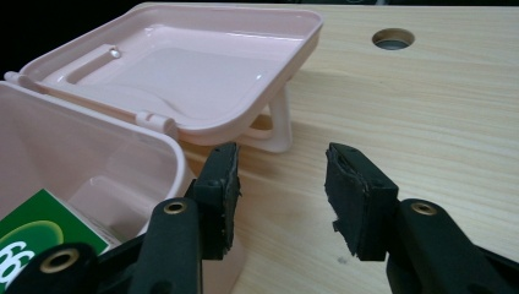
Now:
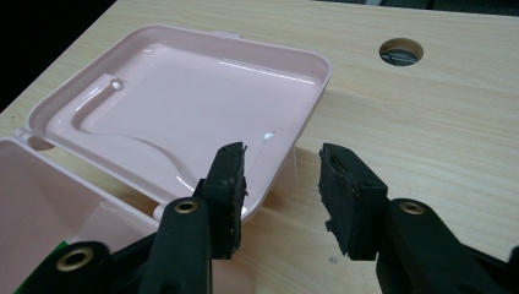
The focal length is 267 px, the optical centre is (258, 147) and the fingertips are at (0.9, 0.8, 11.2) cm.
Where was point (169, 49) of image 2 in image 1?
[170, 28]
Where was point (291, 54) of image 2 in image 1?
[284, 15]
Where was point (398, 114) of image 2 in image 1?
[393, 89]
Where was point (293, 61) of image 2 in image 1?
[285, 22]
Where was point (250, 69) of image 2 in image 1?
[245, 36]
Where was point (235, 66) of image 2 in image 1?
[231, 36]
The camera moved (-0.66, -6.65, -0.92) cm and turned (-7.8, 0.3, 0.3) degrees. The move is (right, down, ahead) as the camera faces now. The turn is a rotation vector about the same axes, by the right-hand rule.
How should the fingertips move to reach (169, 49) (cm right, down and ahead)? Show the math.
Match in image 1: (170, 28)
Lens distortion: small
With the camera's turn undone = (170, 28) rotated by (7.8, -0.3, -0.3) degrees = (161, -18)
Shift in y = -18 - 49 = -67 px
Pixels from centre = -18 - 147 = -165 px
Depth = (focal length · move down - pixels from centre · move ahead) / shift = (267 · (-6.65) - (-165) · (-0.92)) / (-67) = (-1775.55 - 151.8) / (-67) = -1927.35 / (-67) = 28.8 cm
Right of the camera ≈ -9.7 cm
Down from the camera ≈ -10.7 cm
From the fingertips = (right, down, depth) - fingertips = (-9.7, -10.7, 28.8) - (0.9, 0.8, 11.2) = (-10.6, -11.5, 17.6) cm
Is that point where the fingertips would close? no
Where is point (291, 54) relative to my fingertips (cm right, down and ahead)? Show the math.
Match in image 1: (284, 15)
Lens distortion: small
With the camera's turn undone = (284, 15) rotated by (7.8, -0.3, -0.3) degrees = (284, -34)
Shift in y = -34 - 54 = -88 px
Pixels from centre = -34 - 147 = -181 px
Depth = (focal length · move down - pixels from centre · move ahead) / shift = (267 · (-6.65) - (-181) · (-0.92)) / (-88) = (-1775.55 - 166.52) / (-88) = -1942.07 / (-88) = 22.1 cm
Right of the camera = (x - centre x) · depth / focal length = (291 - 258) · 22.1 / 267 = 2.7 cm
Down from the camera = (y - centre y) · depth / focal length = (54 - 147) · 22.1 / 267 = -7.7 cm
From the fingertips = (right, down, depth) - fingertips = (2.7, -7.7, 22.1) - (0.9, 0.8, 11.2) = (1.8, -8.5, 10.9) cm
Is that point where the fingertips would close? no
